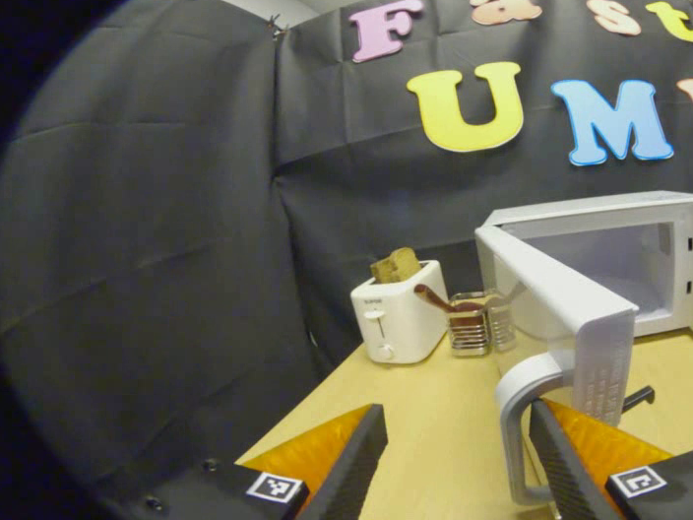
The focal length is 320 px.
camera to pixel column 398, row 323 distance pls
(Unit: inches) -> About 21.3 in.
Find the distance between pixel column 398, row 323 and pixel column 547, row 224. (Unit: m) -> It comes to 0.316 m.
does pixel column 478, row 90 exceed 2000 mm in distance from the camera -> Nope.
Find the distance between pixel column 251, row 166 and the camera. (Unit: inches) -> 36.1 in from the camera.
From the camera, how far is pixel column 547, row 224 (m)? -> I'd say 0.373 m.
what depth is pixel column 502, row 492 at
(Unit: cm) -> About 21.1 cm from the camera.
